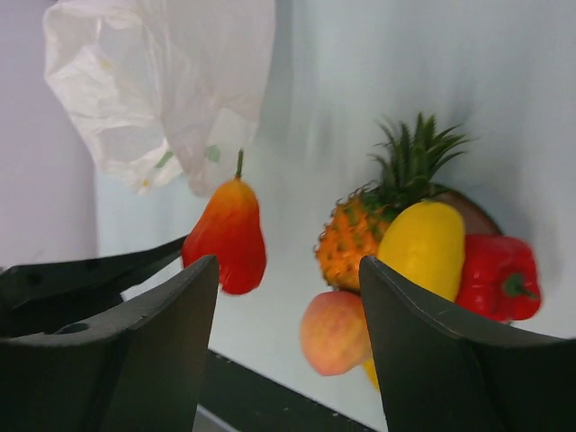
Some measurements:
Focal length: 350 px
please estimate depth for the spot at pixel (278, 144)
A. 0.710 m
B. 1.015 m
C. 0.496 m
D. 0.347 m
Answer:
C
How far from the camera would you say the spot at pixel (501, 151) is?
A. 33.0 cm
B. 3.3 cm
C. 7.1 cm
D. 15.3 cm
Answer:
A
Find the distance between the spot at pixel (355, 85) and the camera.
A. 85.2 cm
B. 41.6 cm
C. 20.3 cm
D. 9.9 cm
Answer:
B
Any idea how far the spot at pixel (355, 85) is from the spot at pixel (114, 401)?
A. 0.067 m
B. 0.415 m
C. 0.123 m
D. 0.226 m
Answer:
B
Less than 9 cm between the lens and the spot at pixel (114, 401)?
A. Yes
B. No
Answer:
A
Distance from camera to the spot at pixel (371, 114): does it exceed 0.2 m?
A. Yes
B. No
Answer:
A
